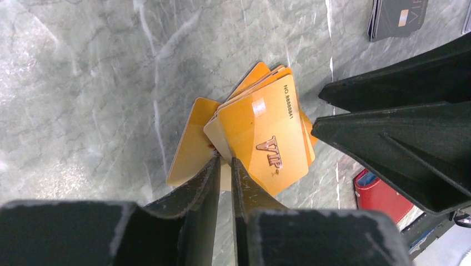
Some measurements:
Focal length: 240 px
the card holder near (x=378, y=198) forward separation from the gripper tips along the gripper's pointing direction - 2.4 centimeters.
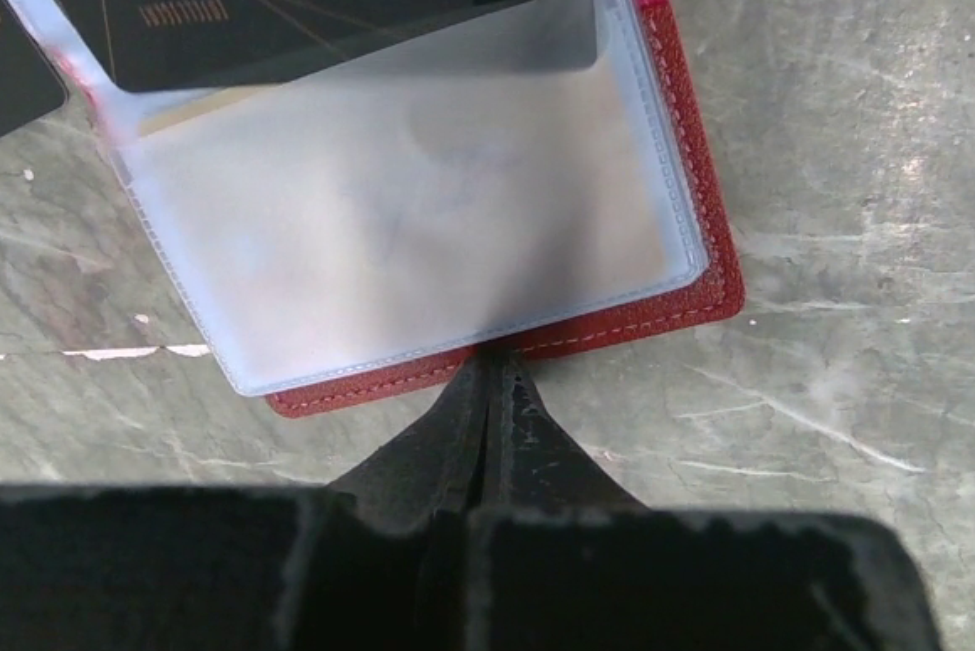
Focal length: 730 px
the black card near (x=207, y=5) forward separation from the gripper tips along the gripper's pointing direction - 1.9 centimeters.
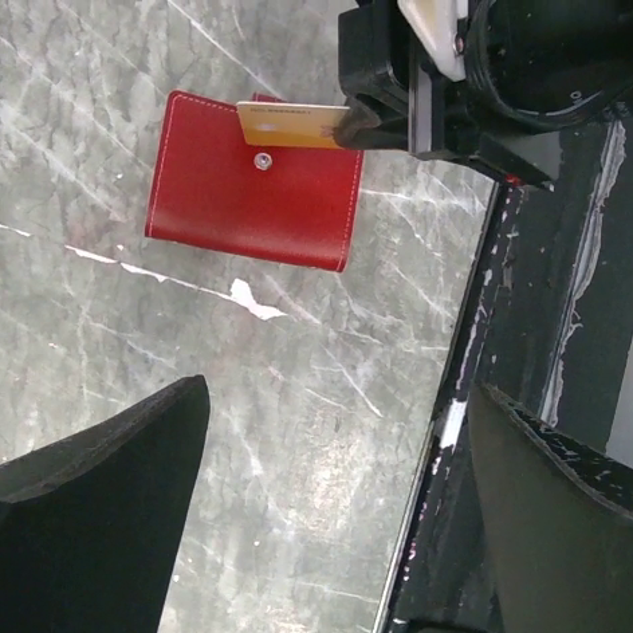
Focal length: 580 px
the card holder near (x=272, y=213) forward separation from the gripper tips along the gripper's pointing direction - 15.7 centimeters.
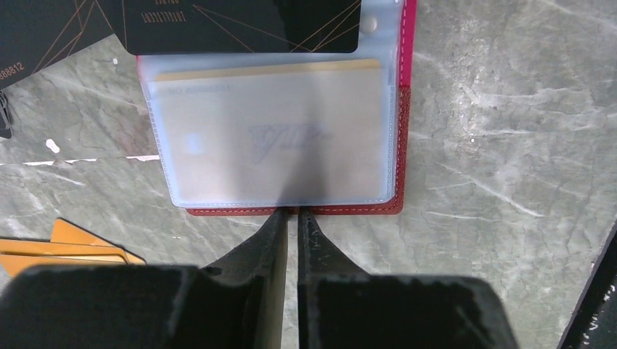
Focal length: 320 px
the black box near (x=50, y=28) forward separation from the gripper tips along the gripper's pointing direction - 3.8 centimeters.
